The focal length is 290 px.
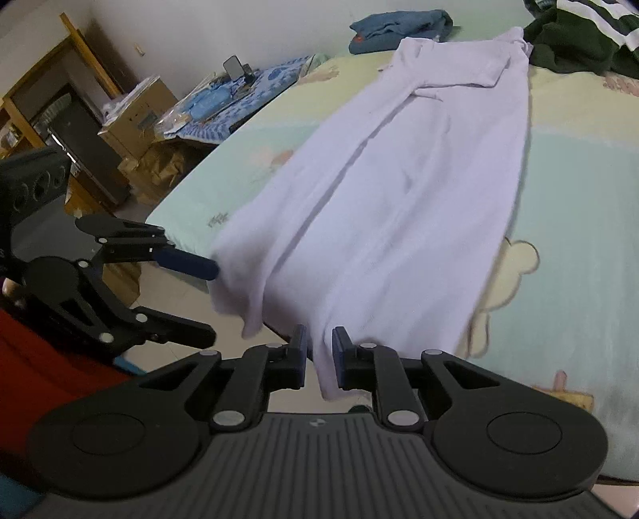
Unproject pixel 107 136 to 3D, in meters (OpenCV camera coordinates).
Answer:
(-1.019, -0.589, 1.083)

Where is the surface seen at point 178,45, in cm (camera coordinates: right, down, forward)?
(-71.6, -109.3, 111.2)

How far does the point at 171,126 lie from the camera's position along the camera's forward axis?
3.297 feet

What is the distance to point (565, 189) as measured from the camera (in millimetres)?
168

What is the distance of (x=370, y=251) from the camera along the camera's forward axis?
0.200 meters

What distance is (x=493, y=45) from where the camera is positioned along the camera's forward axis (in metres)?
0.320

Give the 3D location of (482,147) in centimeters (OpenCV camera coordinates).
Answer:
(14.4, -9.7, 21.8)

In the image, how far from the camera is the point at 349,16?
675 mm

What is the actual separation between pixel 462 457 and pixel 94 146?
401.4cm

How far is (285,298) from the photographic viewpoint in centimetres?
22.0

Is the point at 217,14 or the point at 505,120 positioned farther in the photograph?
the point at 217,14

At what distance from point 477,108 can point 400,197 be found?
0.163 m

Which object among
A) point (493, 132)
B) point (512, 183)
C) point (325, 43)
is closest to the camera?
point (512, 183)

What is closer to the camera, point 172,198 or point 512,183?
point 512,183

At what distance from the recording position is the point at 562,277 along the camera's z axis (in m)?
0.133

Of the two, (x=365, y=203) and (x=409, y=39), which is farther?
(x=409, y=39)

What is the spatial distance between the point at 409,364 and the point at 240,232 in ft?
0.724

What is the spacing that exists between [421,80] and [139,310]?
41.6cm

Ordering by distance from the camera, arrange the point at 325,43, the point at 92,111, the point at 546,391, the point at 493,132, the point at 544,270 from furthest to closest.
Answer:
1. the point at 92,111
2. the point at 325,43
3. the point at 493,132
4. the point at 544,270
5. the point at 546,391

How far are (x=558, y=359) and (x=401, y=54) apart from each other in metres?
0.506

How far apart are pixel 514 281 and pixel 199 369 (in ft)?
0.539

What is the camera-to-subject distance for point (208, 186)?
0.421m

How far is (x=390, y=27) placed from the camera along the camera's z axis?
48.7 cm
